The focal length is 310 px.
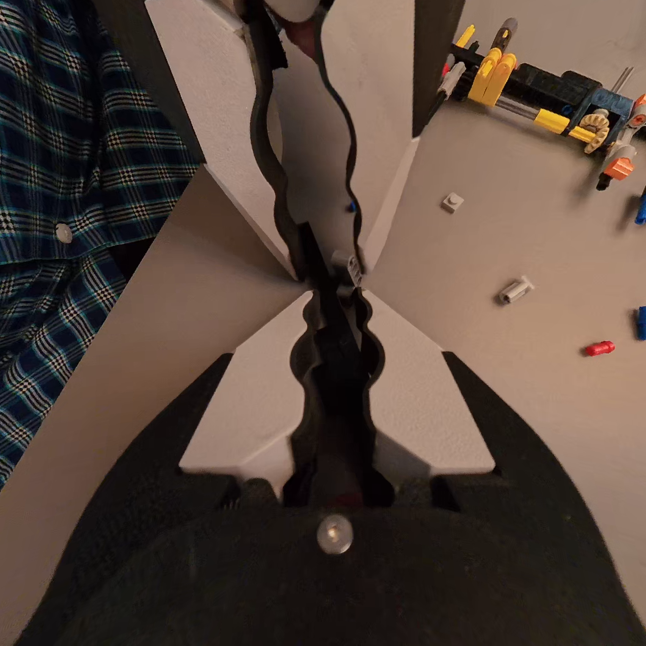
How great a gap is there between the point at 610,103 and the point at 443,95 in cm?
8.4

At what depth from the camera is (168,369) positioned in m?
0.154

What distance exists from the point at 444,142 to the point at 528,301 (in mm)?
102

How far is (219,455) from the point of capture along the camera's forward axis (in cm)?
6.6

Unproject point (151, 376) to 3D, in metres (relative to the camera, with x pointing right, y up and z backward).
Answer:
(-0.084, -0.026, -0.154)

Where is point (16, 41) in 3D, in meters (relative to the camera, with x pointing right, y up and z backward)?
(-0.123, 0.113, -0.129)

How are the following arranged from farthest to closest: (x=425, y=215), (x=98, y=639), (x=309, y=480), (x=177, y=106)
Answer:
(x=425, y=215), (x=309, y=480), (x=177, y=106), (x=98, y=639)

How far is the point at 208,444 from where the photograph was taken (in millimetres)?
69

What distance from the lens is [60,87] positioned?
154 mm

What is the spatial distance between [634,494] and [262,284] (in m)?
0.193

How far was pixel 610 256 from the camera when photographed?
149 millimetres

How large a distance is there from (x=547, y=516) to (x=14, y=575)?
205mm

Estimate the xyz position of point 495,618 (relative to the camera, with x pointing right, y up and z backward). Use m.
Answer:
(0.023, -0.040, -0.040)

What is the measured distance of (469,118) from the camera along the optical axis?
174mm

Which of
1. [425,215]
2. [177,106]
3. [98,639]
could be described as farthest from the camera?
[425,215]

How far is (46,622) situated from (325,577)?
0.130 feet

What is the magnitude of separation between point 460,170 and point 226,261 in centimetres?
13.8

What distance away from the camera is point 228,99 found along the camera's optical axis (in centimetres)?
9.4

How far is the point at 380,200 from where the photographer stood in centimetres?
11.2

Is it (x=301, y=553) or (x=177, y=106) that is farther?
(x=177, y=106)

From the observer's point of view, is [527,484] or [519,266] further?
[519,266]

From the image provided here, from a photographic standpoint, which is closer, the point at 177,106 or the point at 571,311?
the point at 177,106

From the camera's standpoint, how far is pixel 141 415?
0.150 meters
